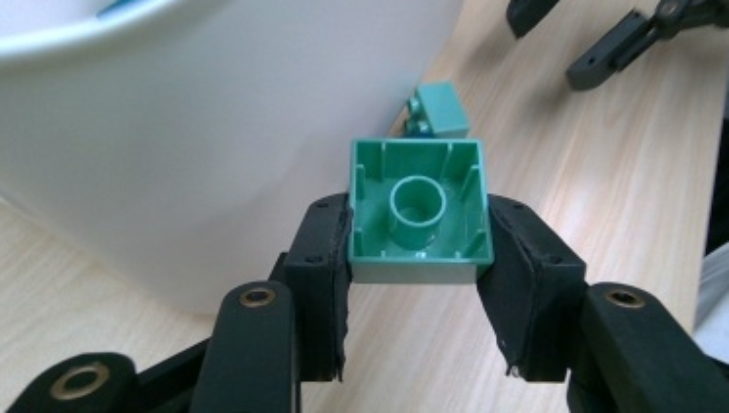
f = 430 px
Which object, the spot at (499, 169) or the spot at (255, 273), has more distance to the camera?

the spot at (499, 169)

what is distance of the spot at (49, 147) to the camera

roughly 2.7 inches

Depth of the spot at (94, 235) from the viewer?

roughly 4.1 inches

Q: distance between the spot at (49, 147) and the spot at (499, 169)?

roughly 8.1 inches

The spot at (260, 79) nearer to the lens than the spot at (589, 224)? True or false?

true

What distance separates the spot at (563, 98) from the camera?

roughly 10.3 inches

